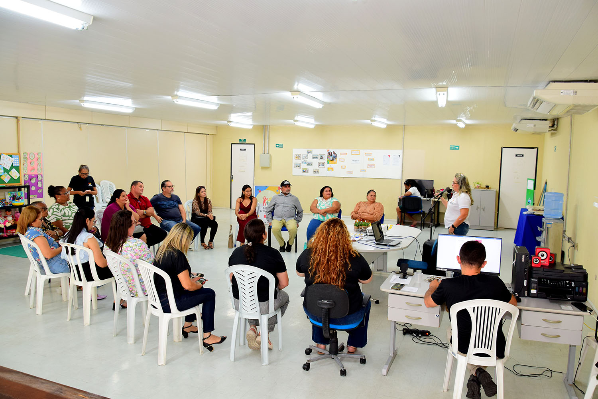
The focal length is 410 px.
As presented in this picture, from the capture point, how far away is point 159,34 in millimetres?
3436

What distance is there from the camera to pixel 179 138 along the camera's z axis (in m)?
12.7

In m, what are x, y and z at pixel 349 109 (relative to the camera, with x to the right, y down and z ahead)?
(1.02, -1.82, 8.34)

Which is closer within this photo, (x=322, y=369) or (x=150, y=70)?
(x=322, y=369)

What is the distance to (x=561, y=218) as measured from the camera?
6.48 metres

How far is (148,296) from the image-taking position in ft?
11.9

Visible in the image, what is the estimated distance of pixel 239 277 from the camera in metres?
3.45

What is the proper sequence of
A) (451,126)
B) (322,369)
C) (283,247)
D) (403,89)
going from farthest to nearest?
(451,126) > (283,247) > (403,89) > (322,369)

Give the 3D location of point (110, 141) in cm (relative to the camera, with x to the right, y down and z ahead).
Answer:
(-480, -147, 1041)

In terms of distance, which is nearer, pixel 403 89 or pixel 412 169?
pixel 403 89

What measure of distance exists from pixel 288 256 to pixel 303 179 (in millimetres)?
5904

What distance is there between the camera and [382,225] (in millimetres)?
6543

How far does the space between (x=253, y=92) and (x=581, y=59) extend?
426cm

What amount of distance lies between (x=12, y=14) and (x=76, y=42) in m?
0.73

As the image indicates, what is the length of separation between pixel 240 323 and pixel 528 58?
3.70 m

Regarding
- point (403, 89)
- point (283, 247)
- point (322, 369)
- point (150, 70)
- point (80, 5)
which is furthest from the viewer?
point (283, 247)

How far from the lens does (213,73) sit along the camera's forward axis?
16.3ft

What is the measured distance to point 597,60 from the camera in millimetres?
3811

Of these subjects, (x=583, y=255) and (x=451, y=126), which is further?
(x=451, y=126)

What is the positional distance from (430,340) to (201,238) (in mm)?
5262

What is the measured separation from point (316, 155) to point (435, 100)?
20.7 ft

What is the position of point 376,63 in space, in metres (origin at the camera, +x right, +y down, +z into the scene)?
(0.81, -1.43, 4.30)

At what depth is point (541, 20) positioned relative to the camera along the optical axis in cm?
284
